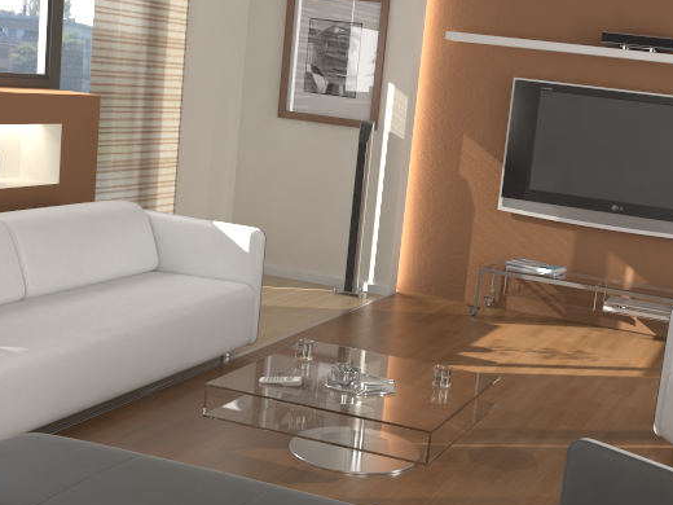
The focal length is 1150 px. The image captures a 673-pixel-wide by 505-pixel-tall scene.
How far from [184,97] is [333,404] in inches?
147

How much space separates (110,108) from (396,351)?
2146 millimetres

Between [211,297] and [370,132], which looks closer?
[211,297]

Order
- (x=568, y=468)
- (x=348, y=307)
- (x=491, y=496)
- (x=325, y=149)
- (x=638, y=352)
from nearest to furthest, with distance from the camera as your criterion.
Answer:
(x=568, y=468) → (x=491, y=496) → (x=638, y=352) → (x=348, y=307) → (x=325, y=149)

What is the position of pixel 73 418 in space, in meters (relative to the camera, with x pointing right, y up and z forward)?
(-1.06, -0.67, 4.73)

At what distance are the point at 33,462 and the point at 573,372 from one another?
12.0ft

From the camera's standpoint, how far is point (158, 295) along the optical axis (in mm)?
5376

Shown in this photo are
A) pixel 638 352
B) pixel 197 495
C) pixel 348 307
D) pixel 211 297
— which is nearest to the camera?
pixel 197 495

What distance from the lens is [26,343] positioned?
4.34m

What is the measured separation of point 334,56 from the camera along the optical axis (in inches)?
308

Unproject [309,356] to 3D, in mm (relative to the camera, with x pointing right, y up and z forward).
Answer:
(-108, -434, 4791)

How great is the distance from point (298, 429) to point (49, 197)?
99.7 inches

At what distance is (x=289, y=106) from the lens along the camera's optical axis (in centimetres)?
800

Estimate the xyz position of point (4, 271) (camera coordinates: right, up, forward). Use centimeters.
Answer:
(-139, -8, 498)

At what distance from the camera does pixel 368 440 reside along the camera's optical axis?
4.20 m

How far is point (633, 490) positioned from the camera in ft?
9.00

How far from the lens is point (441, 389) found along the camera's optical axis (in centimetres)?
454

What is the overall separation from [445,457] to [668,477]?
2.01 m

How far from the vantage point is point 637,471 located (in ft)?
8.98

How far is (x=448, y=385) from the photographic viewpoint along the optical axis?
15.0ft

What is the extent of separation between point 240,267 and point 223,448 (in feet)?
5.01

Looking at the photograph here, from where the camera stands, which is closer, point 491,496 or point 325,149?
point 491,496

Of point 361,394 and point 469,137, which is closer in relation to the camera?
point 361,394
